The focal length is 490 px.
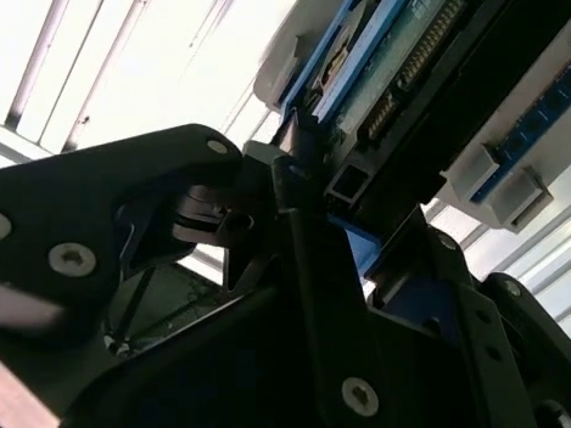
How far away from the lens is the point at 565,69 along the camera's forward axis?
0.274m

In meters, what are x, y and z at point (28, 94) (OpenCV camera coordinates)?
(-0.171, -0.080, 0.325)

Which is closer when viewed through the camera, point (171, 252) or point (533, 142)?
point (171, 252)

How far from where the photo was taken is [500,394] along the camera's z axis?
77mm

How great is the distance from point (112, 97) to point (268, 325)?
28.3cm

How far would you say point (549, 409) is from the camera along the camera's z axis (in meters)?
0.095

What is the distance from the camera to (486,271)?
37.8 cm

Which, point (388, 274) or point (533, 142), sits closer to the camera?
point (388, 274)

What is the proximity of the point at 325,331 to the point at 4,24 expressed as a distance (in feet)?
1.043

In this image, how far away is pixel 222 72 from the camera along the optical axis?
0.998 feet

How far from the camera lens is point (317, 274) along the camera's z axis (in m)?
0.083

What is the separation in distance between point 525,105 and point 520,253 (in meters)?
0.128

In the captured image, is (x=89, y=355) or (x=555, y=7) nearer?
(x=89, y=355)

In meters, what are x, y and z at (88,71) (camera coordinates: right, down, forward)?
(-0.126, -0.092, 0.312)

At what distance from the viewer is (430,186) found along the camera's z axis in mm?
118

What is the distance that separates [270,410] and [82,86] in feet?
0.998

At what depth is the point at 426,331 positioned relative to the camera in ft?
0.305
